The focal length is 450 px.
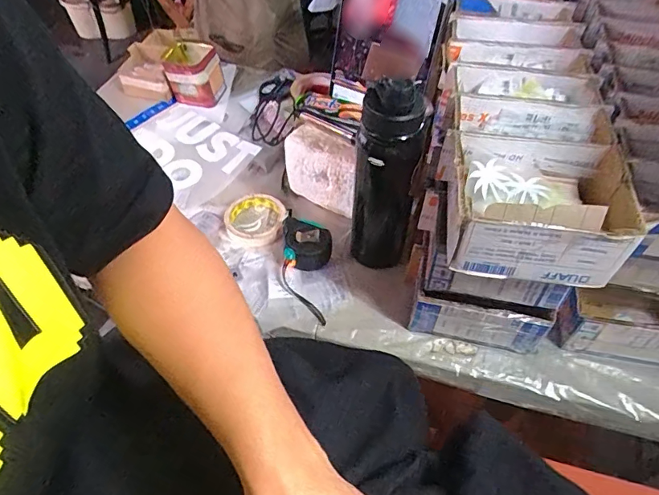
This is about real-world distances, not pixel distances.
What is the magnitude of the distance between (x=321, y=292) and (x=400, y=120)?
261mm

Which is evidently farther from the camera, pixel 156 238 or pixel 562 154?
pixel 562 154

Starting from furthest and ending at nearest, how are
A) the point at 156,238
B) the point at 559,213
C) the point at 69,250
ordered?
the point at 559,213 → the point at 156,238 → the point at 69,250

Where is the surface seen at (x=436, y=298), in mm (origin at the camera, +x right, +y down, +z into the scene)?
(127, 60, 535)

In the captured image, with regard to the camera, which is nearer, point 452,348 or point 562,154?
point 562,154

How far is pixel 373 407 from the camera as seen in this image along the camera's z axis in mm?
365

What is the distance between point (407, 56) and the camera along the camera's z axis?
63.9cm

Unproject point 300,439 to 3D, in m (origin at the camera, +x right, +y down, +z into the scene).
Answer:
(-0.018, 0.121, 0.285)

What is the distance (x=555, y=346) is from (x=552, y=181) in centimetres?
21.8

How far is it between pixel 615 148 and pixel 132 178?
46.0 centimetres

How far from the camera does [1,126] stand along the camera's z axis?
220mm

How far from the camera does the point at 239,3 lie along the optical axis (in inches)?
53.38

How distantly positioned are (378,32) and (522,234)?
0.420m

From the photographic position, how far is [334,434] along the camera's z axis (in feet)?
1.138

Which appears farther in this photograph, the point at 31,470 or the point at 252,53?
the point at 252,53

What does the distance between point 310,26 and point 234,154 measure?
1.203 meters

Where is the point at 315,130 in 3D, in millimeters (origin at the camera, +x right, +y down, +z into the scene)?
(-21, -176, 680)

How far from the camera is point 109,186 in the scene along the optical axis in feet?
0.926

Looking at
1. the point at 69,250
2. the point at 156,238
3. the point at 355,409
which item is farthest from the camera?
the point at 355,409

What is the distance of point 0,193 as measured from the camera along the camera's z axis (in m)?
0.227

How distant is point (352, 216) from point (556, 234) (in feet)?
1.131

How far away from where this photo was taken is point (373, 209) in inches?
25.97

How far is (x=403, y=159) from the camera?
1.732 ft
